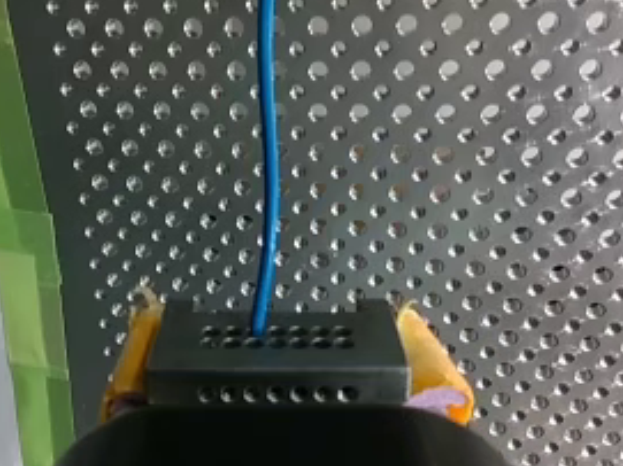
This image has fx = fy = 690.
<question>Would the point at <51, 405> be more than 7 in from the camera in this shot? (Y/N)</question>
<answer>Y</answer>
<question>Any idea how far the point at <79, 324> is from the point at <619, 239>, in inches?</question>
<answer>11.8</answer>
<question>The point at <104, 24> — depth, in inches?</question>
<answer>13.1</answer>
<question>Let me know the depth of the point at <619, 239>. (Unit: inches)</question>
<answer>13.6</answer>
